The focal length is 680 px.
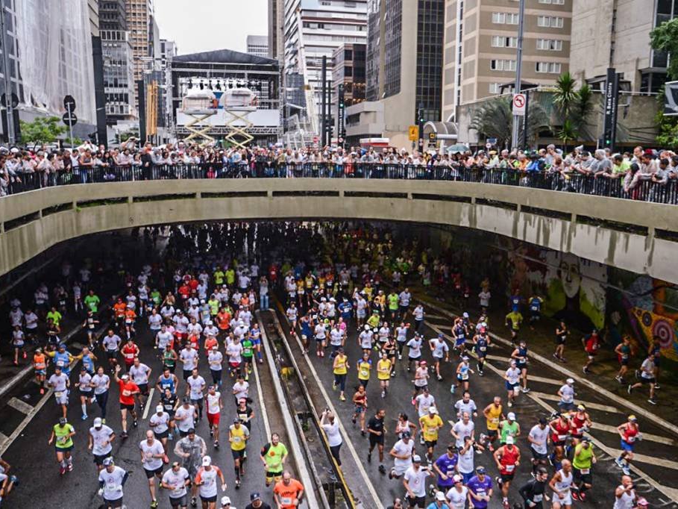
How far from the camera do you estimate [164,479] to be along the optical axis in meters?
12.5

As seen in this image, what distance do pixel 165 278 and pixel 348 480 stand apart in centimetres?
2055

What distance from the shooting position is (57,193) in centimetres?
2256

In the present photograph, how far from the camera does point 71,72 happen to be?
59.2m

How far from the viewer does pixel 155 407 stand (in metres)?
18.5

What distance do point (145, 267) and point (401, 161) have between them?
12007mm

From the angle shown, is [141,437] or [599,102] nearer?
[141,437]

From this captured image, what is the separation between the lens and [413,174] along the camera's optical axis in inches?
1149

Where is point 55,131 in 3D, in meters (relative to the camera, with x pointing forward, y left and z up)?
(42.48, 17.52, 7.59)

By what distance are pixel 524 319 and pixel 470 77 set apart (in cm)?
4145

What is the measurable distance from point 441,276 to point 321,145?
38.7 metres

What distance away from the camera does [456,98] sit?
230 feet

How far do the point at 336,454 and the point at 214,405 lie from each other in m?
3.14

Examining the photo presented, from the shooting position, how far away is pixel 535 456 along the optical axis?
48.1ft

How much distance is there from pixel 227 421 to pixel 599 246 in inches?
444

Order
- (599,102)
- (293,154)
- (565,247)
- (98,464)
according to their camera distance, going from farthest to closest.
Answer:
1. (599,102)
2. (293,154)
3. (565,247)
4. (98,464)

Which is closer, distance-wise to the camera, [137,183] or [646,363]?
[646,363]

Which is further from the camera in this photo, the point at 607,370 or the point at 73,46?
the point at 73,46

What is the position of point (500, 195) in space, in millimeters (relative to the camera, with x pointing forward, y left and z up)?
(24705, -5917, 2168)

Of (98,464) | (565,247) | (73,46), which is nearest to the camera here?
(98,464)

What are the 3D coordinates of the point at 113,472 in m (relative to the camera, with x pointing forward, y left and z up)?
(12.39, 4.08, -3.94)

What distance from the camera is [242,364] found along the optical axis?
21.4 meters

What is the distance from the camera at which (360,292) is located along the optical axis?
28.7 meters
